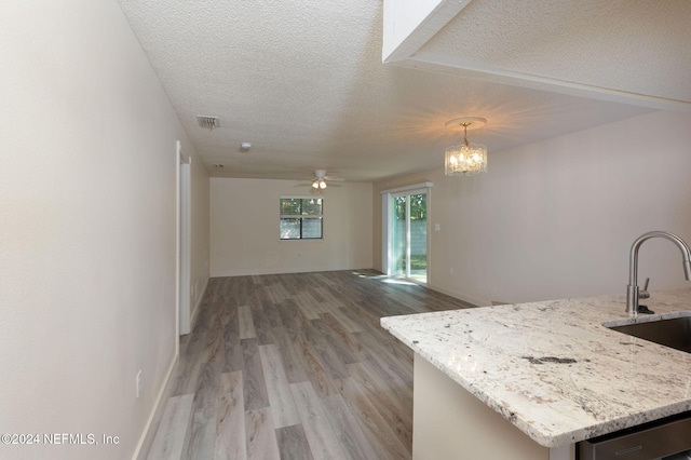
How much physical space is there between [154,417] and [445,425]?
181 cm

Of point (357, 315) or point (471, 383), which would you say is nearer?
point (471, 383)

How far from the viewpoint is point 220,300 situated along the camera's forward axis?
4.82 m

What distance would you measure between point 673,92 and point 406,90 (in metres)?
1.52

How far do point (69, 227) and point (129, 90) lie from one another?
35.6 inches

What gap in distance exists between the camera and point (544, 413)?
2.14ft

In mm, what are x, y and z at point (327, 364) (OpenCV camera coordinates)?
(-162, 1226, 2678)

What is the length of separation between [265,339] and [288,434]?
1524 mm

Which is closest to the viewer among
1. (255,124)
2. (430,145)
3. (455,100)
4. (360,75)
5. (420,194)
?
(360,75)

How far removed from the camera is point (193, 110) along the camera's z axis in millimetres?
2588

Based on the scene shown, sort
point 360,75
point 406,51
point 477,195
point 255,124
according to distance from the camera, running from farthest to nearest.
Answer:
point 477,195, point 255,124, point 360,75, point 406,51

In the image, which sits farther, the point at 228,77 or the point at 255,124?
the point at 255,124

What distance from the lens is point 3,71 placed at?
26.3 inches

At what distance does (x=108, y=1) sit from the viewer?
1.22 m

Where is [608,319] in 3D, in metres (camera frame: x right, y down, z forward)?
(1.16, 0.39, 1.30)

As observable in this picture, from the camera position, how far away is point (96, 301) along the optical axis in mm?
1106

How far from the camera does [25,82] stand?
734 millimetres

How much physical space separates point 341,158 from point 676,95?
3497 mm

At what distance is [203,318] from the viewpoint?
3.94 m

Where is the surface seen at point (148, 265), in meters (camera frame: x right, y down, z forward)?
(-1.20, 0.21, 1.79)

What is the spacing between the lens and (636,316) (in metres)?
1.33

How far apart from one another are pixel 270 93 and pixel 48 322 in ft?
6.39

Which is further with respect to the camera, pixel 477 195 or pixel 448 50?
pixel 477 195
